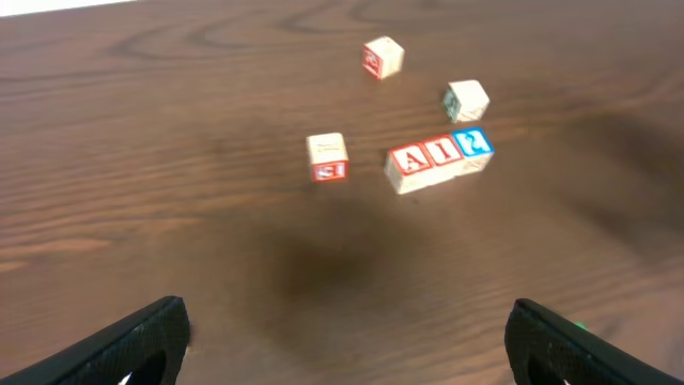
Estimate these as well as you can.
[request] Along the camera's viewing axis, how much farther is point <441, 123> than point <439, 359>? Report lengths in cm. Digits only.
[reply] 12
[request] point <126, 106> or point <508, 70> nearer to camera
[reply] point <126, 106>
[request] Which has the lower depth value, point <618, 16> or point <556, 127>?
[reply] point <556, 127>
